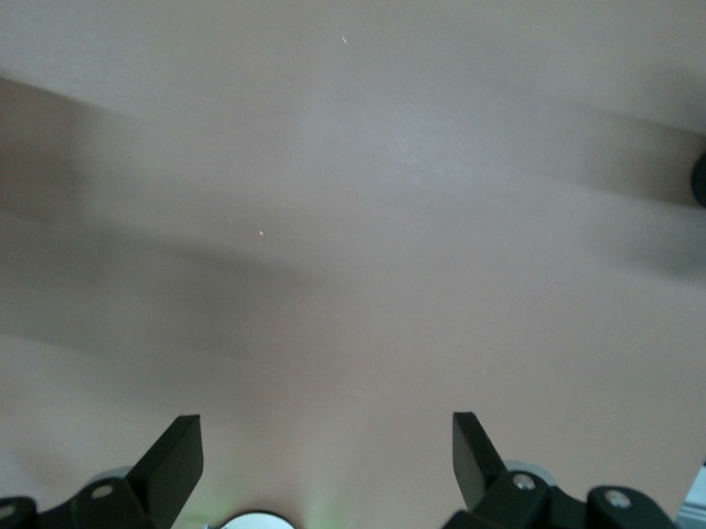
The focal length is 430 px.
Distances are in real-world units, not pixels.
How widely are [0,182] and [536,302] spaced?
76.8 cm

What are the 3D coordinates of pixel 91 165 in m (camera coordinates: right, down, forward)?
(-0.356, -0.135, 0.570)

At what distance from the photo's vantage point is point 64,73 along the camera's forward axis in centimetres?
54.2

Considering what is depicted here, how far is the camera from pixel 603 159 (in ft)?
1.913

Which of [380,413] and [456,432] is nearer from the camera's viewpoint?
[456,432]

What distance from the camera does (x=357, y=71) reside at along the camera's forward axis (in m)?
0.551

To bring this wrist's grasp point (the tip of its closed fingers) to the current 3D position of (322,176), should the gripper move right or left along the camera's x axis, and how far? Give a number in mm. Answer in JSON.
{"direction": "left", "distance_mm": 34}

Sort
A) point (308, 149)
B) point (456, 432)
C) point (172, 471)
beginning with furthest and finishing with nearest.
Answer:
point (308, 149)
point (456, 432)
point (172, 471)

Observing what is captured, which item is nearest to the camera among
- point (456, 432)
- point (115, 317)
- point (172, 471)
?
point (172, 471)

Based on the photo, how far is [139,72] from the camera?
544mm

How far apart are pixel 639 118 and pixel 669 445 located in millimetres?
522

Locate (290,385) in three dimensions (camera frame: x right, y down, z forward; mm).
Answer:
(-99, 181, 650)

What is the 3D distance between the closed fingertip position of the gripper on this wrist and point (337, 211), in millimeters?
449

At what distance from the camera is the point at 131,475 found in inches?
4.46

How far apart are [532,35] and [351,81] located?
0.240m

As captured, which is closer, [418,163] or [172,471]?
[172,471]

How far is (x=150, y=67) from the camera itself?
54.4 centimetres

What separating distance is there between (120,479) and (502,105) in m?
0.587

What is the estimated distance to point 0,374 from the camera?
63.5cm

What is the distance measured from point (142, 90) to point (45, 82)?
0.123 meters

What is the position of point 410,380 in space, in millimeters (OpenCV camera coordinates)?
(84, 175, 652)

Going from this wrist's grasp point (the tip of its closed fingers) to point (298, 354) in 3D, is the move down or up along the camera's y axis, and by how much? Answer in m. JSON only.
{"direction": "down", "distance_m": 0.072}

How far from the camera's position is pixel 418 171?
58.2 centimetres

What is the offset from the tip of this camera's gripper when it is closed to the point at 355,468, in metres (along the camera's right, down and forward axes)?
(0.011, 0.268, 0.522)

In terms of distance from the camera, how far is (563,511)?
100 millimetres

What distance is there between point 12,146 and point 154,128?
191 millimetres
